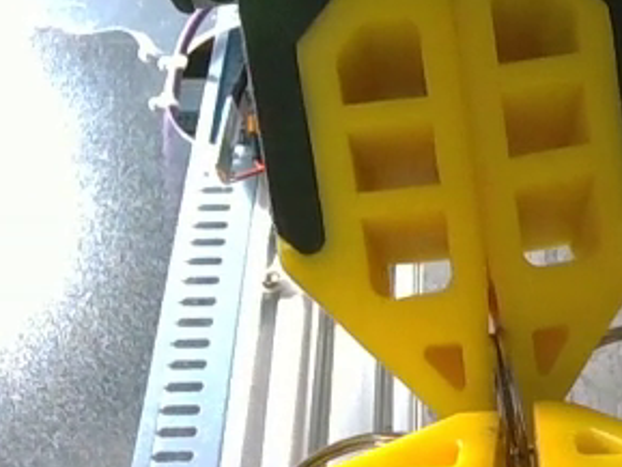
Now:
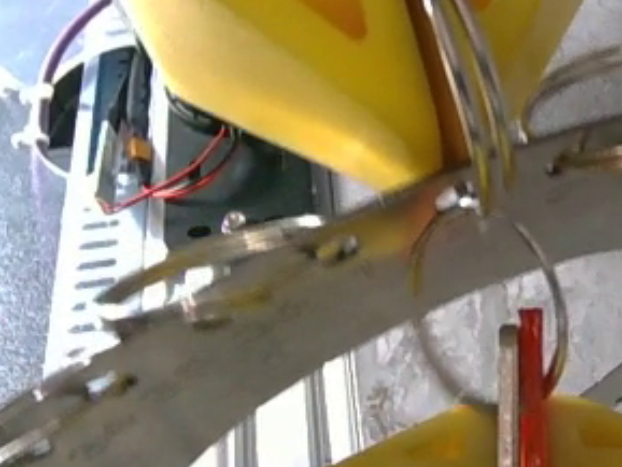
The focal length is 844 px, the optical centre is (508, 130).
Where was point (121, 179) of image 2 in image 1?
[238, 151]
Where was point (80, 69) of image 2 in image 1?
[211, 43]
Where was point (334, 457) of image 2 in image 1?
[395, 426]
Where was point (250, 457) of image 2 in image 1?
[324, 415]
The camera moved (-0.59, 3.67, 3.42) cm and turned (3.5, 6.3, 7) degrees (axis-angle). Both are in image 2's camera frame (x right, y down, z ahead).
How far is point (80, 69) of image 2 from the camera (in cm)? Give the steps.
In image 1: (211, 43)
Lens distortion: small
Corrected for the turn = (211, 43) rotated by (-3.5, -6.3, -7) degrees = (98, 136)
Disparity in y = 136 − 69 = 67 px
Pixels from centre = 136 − 130 = 6 px
Depth = (focal length × move down − pixels from centre × move ahead) / disparity = (844 × 3.67 − 6 × 3.42) / 67 = (3097.48 − 20.52) / 67 = 3076.96 / 67 = 45.9 cm
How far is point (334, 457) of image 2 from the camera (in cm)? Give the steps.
In image 1: (395, 426)
Lens distortion: small
Corrected for the turn = (395, 426) rotated by (-3.5, -6.3, -7) degrees = (337, 509)
Disparity in y = 509 − 457 = 52 px
Pixels from centre = 509 − 130 = 379 px
Depth = (focal length × move down − pixels from centre × move ahead) / disparity = (844 × 3.67 − 379 × 3.42) / 52 = (3097.48 − 1296.18) / 52 = 1801.3 / 52 = 34.6 cm
